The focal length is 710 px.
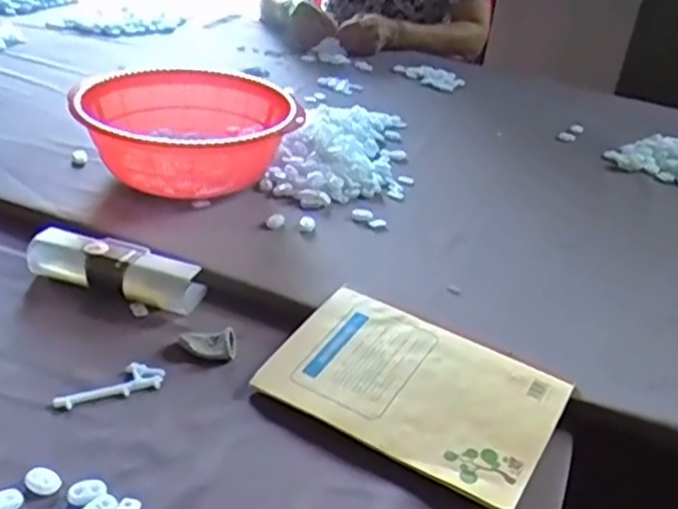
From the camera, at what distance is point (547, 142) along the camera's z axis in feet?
3.68

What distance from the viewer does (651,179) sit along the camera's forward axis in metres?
0.99

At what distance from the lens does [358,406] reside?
52.2 centimetres

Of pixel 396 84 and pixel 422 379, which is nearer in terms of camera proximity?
pixel 422 379

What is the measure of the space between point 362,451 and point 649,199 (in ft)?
2.14

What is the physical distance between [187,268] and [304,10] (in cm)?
90.8

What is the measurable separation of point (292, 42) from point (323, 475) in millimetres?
1115

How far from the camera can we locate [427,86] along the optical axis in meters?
1.31

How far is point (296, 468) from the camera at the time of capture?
1.588 feet

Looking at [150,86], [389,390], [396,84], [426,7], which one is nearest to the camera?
[389,390]

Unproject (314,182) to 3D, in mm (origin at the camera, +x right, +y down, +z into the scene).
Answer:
(-28, -82, 816)

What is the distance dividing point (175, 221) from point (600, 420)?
454 mm

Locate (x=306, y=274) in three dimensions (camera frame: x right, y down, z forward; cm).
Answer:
(-3.3, 2.0, 72.2)

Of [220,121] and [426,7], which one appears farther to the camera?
[426,7]

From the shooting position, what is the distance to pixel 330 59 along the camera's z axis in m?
1.37

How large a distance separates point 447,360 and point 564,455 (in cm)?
10.9

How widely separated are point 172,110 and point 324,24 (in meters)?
0.58

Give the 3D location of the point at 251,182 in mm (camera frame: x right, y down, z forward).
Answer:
(-102, -83, 826)

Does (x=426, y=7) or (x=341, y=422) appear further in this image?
(x=426, y=7)

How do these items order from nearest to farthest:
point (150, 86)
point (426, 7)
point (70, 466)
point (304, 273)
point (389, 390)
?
point (70, 466) → point (389, 390) → point (304, 273) → point (150, 86) → point (426, 7)

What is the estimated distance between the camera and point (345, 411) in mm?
517

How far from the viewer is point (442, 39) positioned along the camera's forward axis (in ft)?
5.02

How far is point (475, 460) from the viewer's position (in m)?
0.49
